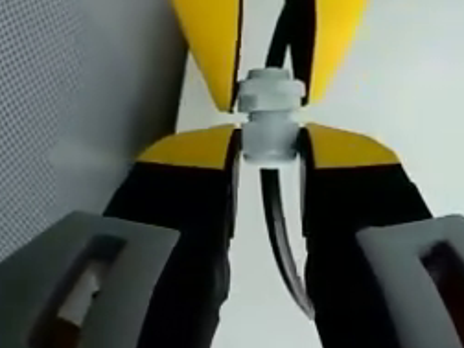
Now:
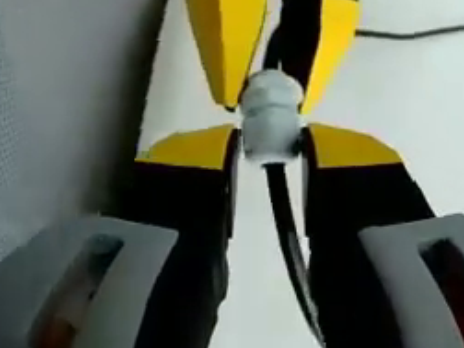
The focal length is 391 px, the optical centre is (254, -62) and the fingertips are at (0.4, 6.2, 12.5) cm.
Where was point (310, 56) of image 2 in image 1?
[309, 48]
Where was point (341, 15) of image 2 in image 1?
out of view
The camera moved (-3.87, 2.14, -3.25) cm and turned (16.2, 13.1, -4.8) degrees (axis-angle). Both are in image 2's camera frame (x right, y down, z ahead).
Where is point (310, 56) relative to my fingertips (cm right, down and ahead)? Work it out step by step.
Match in image 1: (309, 48)
Lens distortion: small
Corrected for the turn = (309, 48) rotated by (-16.2, -13.1, 4.8) degrees = (204, 182)
Parallax in y = 182 - 56 = 126 px
Pixels from centre = 182 - (-62) = 244 px
Depth = (focal length * move down - pixels from centre * move ahead) / parallax = (391 * 2.14 - 244 * (-3.25)) / 126 = (836.74 - (-793)) / 126 = 1629.74 / 126 = 12.9 cm
Right of the camera ≈ 1.9 cm
Down from the camera ≈ 4.1 cm
From the fingertips = (right, down, depth) - fingertips = (1.9, 4.1, 12.9) - (0.4, 6.2, 12.5) = (1.5, -2.1, 0.4) cm
If I closed now, would that point be between the fingertips? no
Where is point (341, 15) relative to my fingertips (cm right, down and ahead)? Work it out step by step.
Match in image 1: out of view, so can't triangulate
Estimated depth ≈ 14.3 cm
Right of the camera = (x - centre x) * depth / focal length = (341 - 254) * 14.3 / 391 = 3.2 cm
Down from the camera = (y - centre y) * depth / focal length = (15 - (-62)) * 14.3 / 391 = 2.8 cm
From the fingertips = (right, down, depth) - fingertips = (3.2, 2.8, 14.3) - (0.4, 6.2, 12.5) = (2.8, -3.4, 1.8) cm
If I closed now, would that point be between the fingertips? no
